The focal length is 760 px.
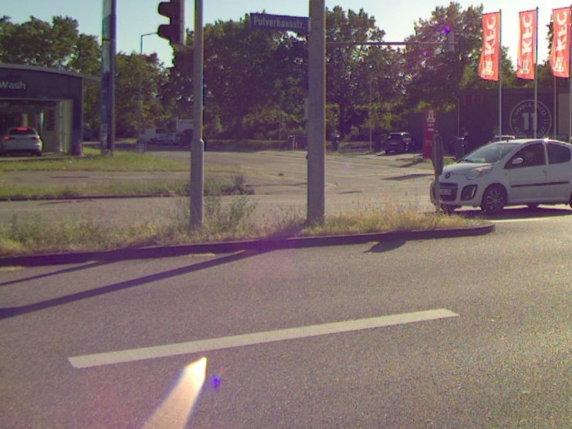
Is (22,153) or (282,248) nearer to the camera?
(282,248)

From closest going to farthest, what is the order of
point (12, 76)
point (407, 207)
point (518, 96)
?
1. point (407, 207)
2. point (12, 76)
3. point (518, 96)

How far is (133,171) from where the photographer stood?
26887 millimetres

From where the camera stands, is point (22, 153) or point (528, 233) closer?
point (528, 233)

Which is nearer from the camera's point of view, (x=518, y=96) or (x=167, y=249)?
(x=167, y=249)

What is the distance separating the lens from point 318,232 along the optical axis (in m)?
9.79

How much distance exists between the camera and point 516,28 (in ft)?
143

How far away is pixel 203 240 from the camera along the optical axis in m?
9.13

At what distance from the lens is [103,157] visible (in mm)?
31833

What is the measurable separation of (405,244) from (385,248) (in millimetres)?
258

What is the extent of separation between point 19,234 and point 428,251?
176 inches

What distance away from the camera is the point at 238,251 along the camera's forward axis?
8772 millimetres

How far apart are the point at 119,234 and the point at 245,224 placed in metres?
1.58

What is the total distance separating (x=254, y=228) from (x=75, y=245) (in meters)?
2.12

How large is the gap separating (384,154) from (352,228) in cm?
4393

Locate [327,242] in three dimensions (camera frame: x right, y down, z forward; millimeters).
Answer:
(541, 326, 9537)

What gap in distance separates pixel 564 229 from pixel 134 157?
24173mm

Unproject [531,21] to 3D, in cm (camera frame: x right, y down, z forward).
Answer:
(1438, -1082, 4241)

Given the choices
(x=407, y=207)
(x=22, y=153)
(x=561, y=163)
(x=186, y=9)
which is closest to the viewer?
(x=186, y=9)

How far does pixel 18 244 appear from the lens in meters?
8.56

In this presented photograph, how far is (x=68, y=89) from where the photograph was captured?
1532 inches

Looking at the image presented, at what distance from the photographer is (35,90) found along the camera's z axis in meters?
38.3

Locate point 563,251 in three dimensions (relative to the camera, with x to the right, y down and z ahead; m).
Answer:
(3.26, 0.43, 8.71)
